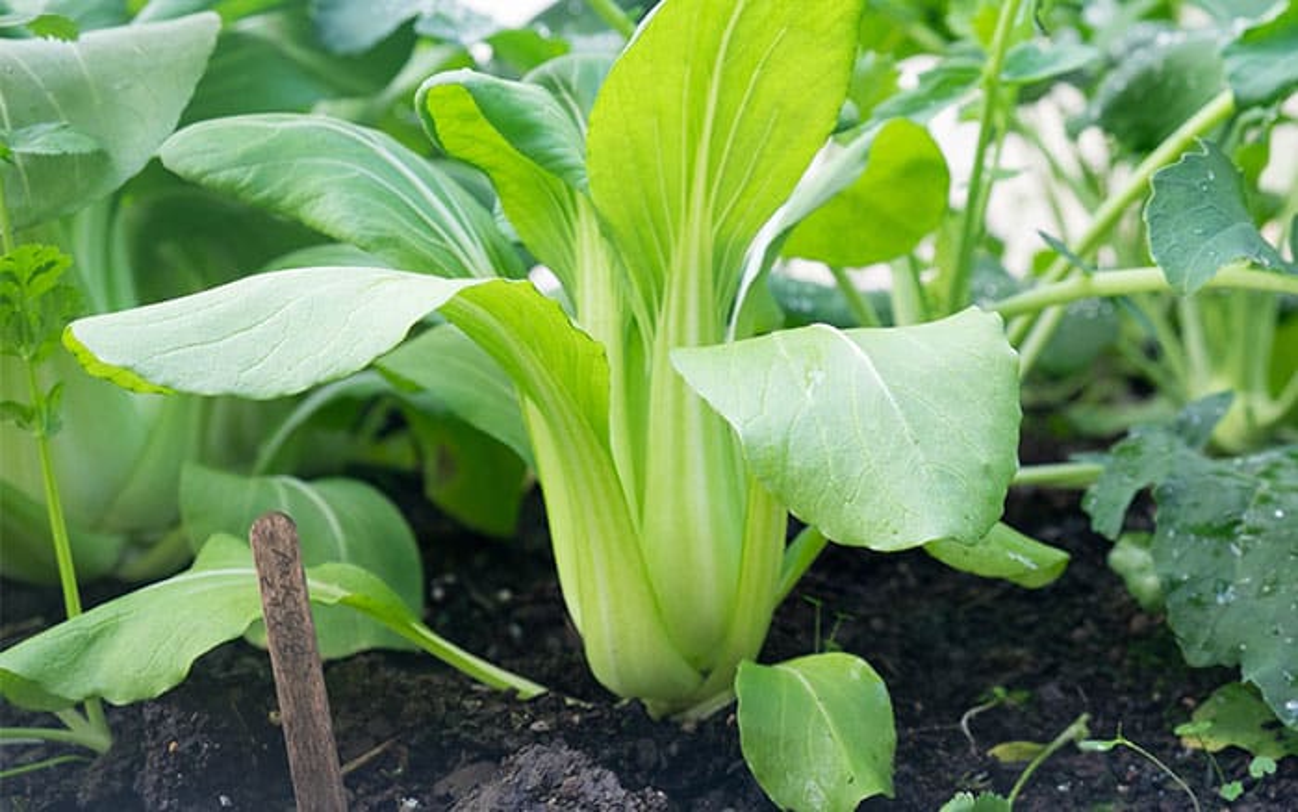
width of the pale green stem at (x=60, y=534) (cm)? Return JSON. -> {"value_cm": 0.5}
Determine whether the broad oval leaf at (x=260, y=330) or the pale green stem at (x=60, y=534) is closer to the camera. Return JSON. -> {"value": "broad oval leaf"}
